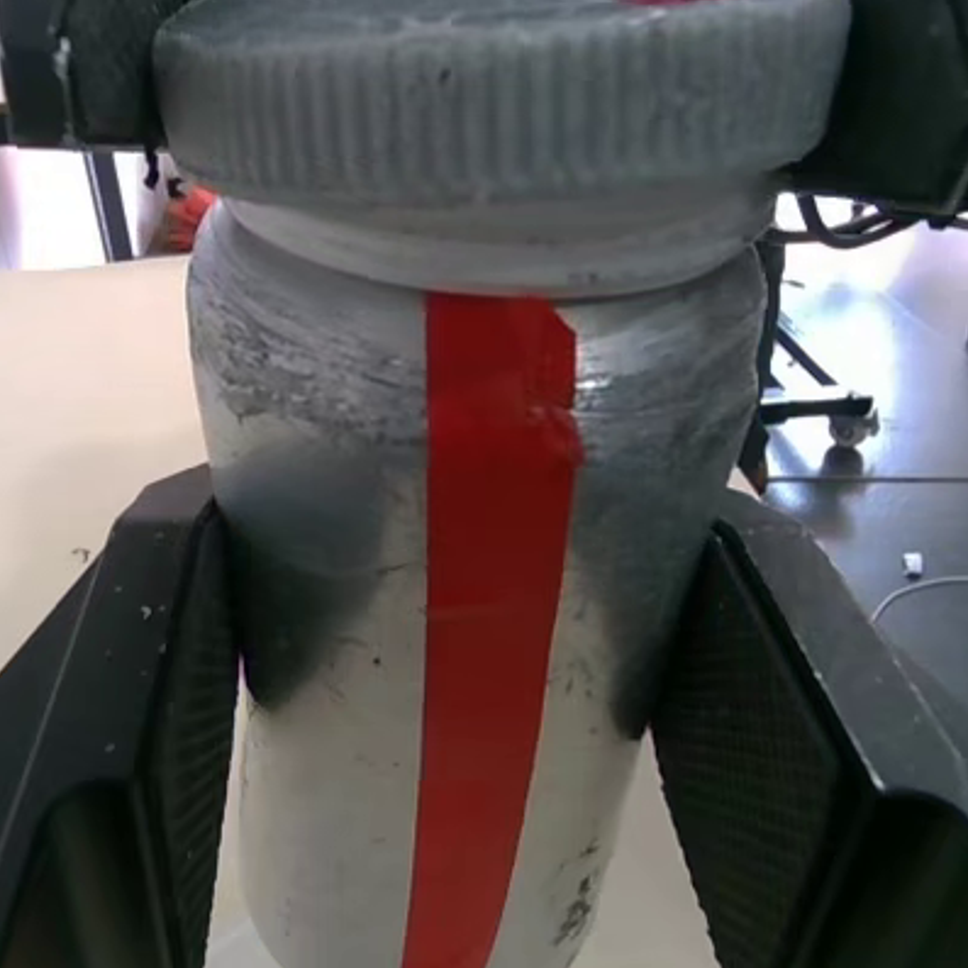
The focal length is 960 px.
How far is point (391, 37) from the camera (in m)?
0.05
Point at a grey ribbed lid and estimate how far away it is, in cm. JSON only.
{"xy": [457, 69], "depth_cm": 5.2}
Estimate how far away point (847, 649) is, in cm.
6.4
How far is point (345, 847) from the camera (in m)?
0.09
